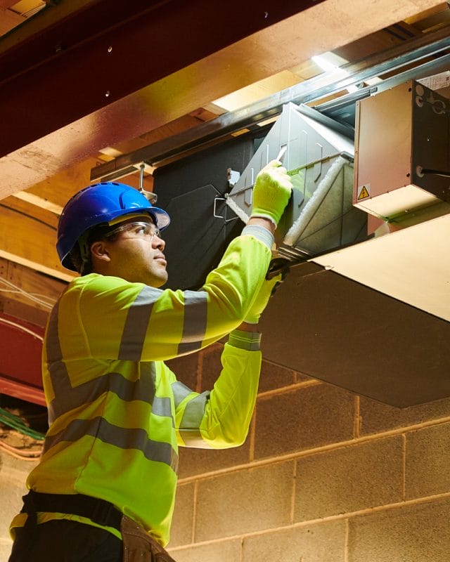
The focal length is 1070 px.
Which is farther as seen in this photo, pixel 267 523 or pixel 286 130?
pixel 267 523

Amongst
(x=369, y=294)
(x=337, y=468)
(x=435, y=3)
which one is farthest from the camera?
(x=337, y=468)

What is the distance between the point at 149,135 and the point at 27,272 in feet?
3.98

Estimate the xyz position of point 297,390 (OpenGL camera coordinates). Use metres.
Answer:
(0.29, -0.44, -4.30)

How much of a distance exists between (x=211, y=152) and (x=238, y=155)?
0.13m

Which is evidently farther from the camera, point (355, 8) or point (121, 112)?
point (121, 112)

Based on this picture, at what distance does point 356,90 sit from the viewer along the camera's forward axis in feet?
9.20

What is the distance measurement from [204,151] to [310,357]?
740mm

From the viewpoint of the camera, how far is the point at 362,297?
297 cm

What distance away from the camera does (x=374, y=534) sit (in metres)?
3.73

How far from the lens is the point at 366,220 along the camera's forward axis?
2.73 m

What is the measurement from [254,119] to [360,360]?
2.86 feet

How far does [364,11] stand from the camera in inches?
98.0

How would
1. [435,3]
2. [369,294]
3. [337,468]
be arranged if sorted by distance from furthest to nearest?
1. [337,468]
2. [369,294]
3. [435,3]

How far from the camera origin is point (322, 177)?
270cm

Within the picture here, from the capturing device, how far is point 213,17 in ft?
8.98

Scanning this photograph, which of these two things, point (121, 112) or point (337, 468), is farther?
point (337, 468)

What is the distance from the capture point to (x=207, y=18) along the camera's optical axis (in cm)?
275

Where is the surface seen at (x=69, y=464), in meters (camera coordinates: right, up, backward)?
(-0.36, -0.43, -2.49)

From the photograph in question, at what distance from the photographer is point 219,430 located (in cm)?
286

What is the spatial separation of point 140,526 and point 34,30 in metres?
1.54

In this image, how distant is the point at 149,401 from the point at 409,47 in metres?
1.08

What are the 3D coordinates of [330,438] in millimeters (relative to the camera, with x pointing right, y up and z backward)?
(401, -596, -4066)
